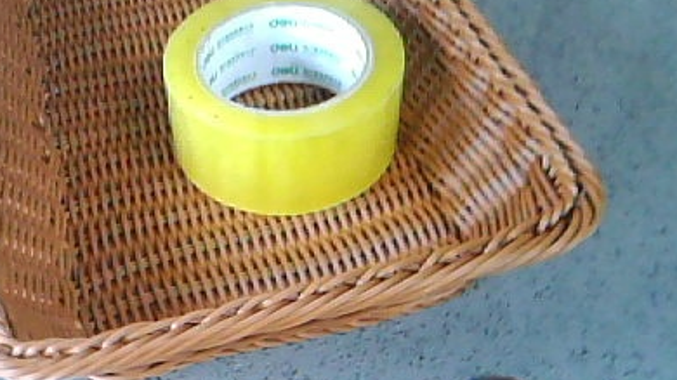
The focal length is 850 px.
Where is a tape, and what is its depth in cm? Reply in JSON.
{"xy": [280, 162], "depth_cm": 36.1}
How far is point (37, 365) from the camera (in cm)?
28.4
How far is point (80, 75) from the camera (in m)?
0.462
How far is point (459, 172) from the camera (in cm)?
38.2
